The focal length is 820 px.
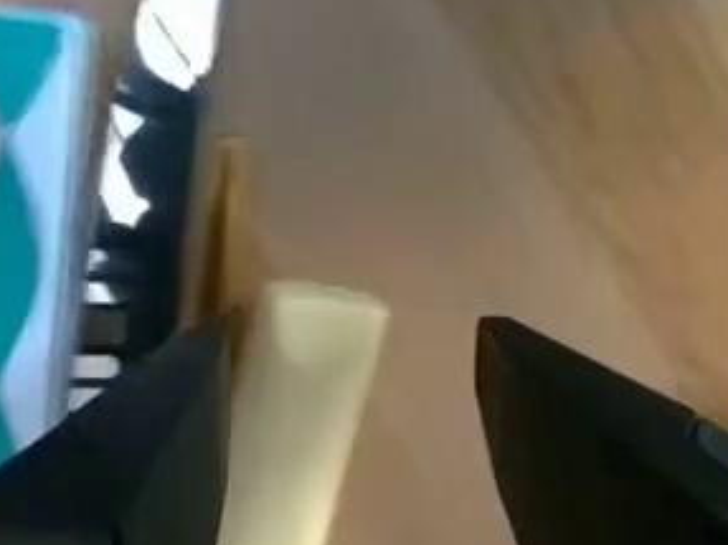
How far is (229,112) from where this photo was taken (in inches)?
4.85

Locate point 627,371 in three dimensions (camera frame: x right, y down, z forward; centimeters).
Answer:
(4.5, 1.7, 14.9)

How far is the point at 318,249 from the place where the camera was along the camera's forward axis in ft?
0.430

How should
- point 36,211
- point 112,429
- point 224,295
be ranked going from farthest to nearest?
point 224,295
point 36,211
point 112,429

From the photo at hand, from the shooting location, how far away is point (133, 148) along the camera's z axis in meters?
0.120

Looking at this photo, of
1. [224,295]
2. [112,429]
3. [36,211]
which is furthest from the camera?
[224,295]

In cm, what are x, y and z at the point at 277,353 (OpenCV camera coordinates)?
(-1.3, 1.1, 11.8)

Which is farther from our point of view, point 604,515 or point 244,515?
point 244,515

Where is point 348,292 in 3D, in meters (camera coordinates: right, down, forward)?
(-0.003, 0.003, 0.133)

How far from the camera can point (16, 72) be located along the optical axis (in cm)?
10.2

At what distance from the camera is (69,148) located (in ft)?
0.350

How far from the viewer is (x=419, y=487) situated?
5.68 inches

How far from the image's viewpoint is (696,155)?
0.143 metres

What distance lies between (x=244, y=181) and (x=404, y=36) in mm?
34

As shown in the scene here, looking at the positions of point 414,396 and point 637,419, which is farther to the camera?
point 414,396

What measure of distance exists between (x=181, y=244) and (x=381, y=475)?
0.052m

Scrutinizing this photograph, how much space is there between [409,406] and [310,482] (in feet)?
0.079

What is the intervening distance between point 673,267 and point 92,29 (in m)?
0.104

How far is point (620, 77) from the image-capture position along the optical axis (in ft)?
0.448

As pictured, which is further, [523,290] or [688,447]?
[523,290]

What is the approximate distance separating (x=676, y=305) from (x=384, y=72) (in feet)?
0.215

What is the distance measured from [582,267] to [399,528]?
0.054 meters

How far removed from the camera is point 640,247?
144 millimetres
